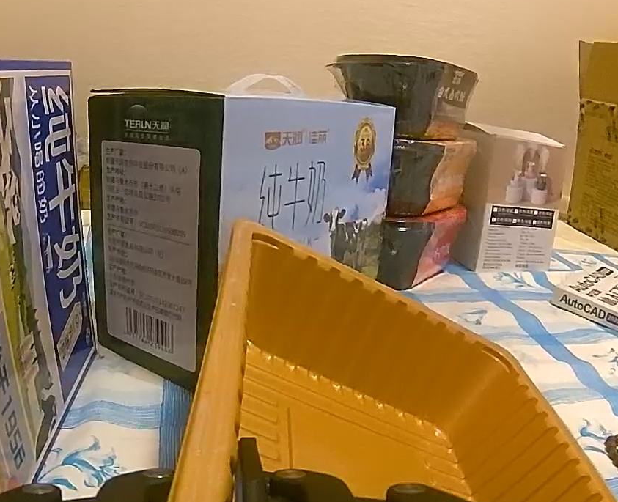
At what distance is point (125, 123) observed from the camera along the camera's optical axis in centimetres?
35.8

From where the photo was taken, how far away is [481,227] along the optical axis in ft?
2.329

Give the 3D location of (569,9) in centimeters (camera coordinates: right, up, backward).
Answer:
(74.0, 67.8, -129.2)

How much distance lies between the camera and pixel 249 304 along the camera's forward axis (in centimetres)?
32.5

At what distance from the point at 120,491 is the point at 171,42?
1223mm

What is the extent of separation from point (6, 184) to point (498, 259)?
2.098 ft

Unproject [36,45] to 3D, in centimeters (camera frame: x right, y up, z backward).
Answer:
(-60.6, 49.5, -108.9)

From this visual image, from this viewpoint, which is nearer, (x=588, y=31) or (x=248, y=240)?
(x=248, y=240)

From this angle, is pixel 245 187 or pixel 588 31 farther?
pixel 588 31

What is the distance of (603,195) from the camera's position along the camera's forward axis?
1.028m

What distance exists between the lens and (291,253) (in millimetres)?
328

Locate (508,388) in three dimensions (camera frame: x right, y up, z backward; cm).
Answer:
(13.5, -8.7, -33.9)

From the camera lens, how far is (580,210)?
111.0cm

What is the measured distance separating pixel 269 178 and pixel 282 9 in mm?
959

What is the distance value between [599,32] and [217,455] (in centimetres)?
163.5

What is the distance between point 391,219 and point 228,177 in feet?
0.997

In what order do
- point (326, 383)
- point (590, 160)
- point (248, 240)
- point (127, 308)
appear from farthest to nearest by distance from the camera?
point (590, 160) → point (127, 308) → point (326, 383) → point (248, 240)

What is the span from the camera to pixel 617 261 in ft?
2.980

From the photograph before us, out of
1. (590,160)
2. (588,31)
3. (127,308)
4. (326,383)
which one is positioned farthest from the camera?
(588,31)

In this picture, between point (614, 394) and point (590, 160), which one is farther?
point (590, 160)

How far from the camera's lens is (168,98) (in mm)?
335

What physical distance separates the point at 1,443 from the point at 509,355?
1.061 feet

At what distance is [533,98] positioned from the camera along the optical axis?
4.455 ft
